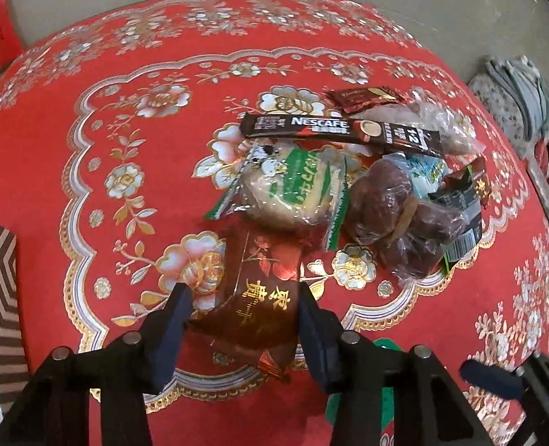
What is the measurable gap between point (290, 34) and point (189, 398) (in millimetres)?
379

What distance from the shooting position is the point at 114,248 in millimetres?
125

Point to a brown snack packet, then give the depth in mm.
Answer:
(259, 303), 100 mm

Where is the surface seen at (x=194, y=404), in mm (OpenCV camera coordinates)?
(-37, 93, 101)

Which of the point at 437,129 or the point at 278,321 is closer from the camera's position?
the point at 278,321

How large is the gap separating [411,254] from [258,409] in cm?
11.9

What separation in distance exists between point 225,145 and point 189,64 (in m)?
0.12

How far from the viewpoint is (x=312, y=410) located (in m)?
0.11

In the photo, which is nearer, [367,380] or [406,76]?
[367,380]

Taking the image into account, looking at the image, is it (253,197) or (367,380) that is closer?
(367,380)

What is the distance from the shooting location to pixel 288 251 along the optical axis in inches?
4.69

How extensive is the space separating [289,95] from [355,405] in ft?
0.72

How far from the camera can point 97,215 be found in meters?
0.13

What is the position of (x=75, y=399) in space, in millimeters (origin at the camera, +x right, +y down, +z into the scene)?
(-56, 54, 43)

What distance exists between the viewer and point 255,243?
0.386 ft

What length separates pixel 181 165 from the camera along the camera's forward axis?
15.5cm

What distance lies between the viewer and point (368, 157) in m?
0.19

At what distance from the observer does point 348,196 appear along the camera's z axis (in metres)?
0.14
